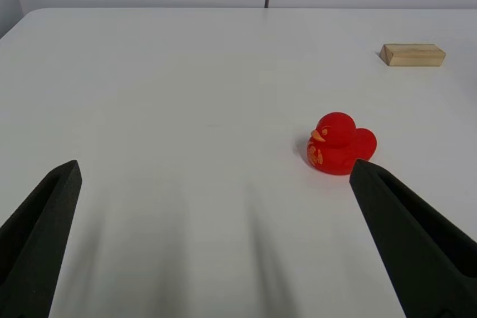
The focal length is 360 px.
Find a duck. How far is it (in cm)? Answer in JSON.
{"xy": [340, 144], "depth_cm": 25.3}
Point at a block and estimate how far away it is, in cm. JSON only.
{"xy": [402, 55], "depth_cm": 40.3}
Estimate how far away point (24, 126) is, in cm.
32.0
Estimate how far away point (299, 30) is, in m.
0.496
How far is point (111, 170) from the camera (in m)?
0.274
